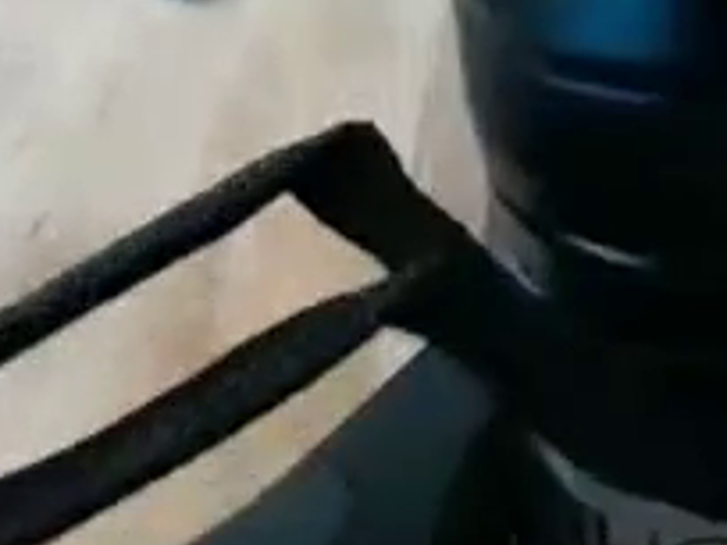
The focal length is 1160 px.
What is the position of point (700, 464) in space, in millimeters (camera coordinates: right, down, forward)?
(22, 12, 73)

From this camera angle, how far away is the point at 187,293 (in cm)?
21.9

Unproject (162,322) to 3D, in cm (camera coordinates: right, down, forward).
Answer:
(-3.5, 0.8, 21.5)

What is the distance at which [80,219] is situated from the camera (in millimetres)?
243

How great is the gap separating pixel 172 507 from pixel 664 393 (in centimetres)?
12.5

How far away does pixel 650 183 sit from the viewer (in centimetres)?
6.5

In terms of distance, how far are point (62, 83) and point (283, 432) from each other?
0.428 ft

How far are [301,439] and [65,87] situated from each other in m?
0.131

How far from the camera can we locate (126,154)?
0.257 meters

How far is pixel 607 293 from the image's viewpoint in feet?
0.235

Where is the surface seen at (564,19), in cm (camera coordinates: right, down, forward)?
(1.1, -1.4, 6.3)

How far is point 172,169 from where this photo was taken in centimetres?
24.9

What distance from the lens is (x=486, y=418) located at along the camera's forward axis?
8.4 centimetres

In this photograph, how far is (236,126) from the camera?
254mm

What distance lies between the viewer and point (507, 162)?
72mm
